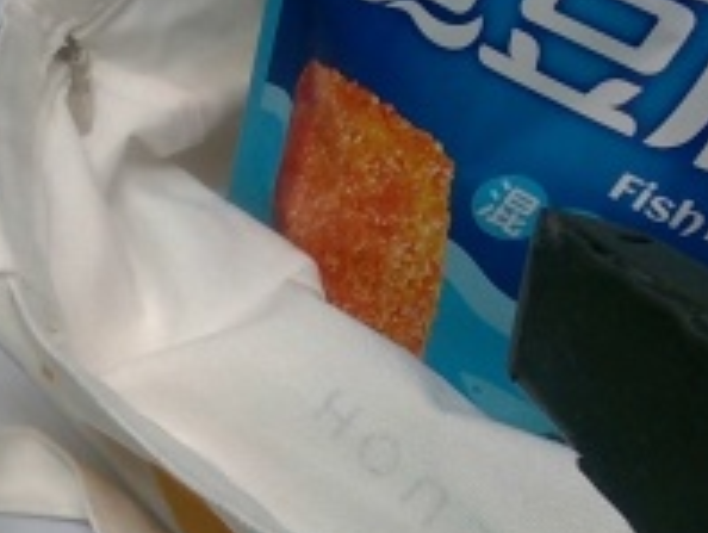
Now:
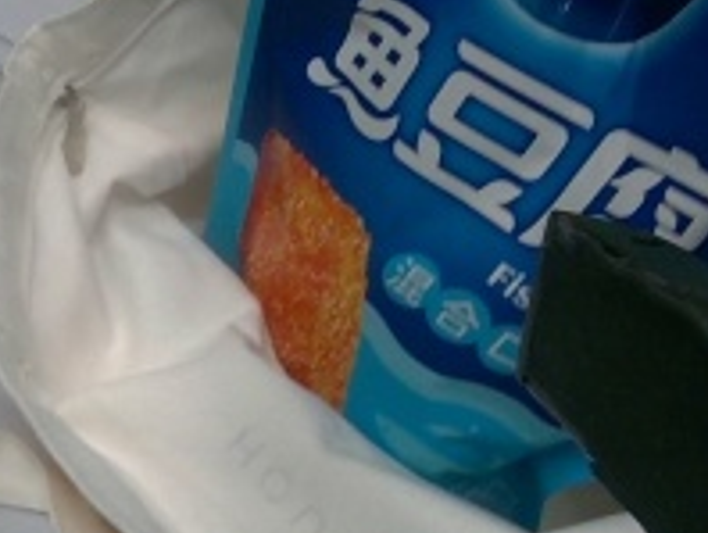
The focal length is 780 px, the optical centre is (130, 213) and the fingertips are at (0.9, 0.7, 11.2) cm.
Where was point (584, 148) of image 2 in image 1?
out of view
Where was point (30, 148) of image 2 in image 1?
[33, 101]
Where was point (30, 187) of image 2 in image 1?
[37, 144]
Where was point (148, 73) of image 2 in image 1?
[155, 23]
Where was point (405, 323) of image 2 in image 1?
[503, 259]
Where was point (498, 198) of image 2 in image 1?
[612, 99]
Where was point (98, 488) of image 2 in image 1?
[182, 465]
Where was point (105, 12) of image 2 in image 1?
out of view
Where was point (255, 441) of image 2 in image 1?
[346, 407]
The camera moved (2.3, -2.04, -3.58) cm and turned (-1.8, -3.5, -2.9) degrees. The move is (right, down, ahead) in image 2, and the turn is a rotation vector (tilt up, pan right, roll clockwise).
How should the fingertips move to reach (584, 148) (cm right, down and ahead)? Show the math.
Match in image 1: out of view, so can't triangulate
Depth by eye ~ 17.9 cm
Right of the camera = (x - centre x) * depth / focal length = (584 - 130) * 17.9 / 780 = 10.4 cm
Down from the camera = (y - centre y) * depth / focal length = (148 - 213) * 17.9 / 780 = -1.5 cm
Offset = (right, down, depth) - fingertips = (10.4, -1.5, 17.9) - (0.9, 0.7, 11.2) = (9.5, -2.2, 6.7) cm
Between the fingers? no
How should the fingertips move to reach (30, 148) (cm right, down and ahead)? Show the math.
Match in image 1: (33, 101)
Lens distortion: small
With the camera's turn undone = (33, 101) rotated by (1.8, 3.5, 2.9) degrees = (87, 73)
Shift in y = 73 - 148 = -75 px
Pixels from centre = 73 - 213 = -140 px
Depth = (focal length * move down - pixels from centre * move ahead) / shift = (780 * (-2.04) - (-140) * (-3.58)) / (-75) = (-1591.2 - 501.2) / (-75) = -2092.4 / (-75) = 27.9 cm
Right of the camera = (x - centre x) * depth / focal length = (30 - 130) * 27.9 / 780 = -3.6 cm
Down from the camera = (y - centre y) * depth / focal length = (148 - 213) * 27.9 / 780 = -2.3 cm
Offset = (right, down, depth) - fingertips = (-3.6, -2.3, 27.9) - (0.9, 0.7, 11.2) = (-4.5, -3.0, 16.7) cm
Between the fingers? no
